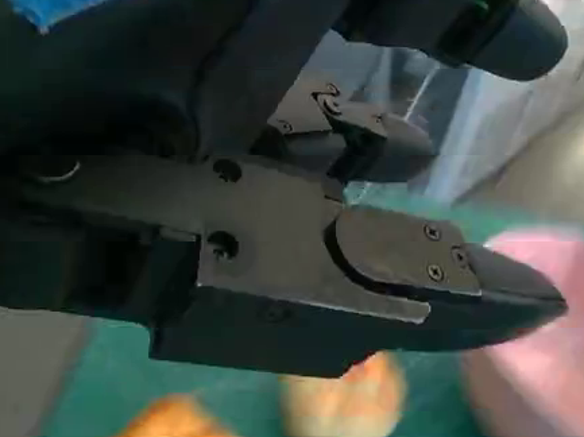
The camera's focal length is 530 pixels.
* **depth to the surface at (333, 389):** 31.9 centimetres
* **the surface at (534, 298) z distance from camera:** 10.4 centimetres
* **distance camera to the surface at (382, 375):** 33.6 centimetres
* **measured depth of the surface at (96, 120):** 6.4 centimetres
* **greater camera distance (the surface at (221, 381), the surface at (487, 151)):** the surface at (487, 151)
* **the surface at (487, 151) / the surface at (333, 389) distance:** 154.8 centimetres
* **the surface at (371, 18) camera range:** 11.0 centimetres
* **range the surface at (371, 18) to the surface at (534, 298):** 6.8 centimetres
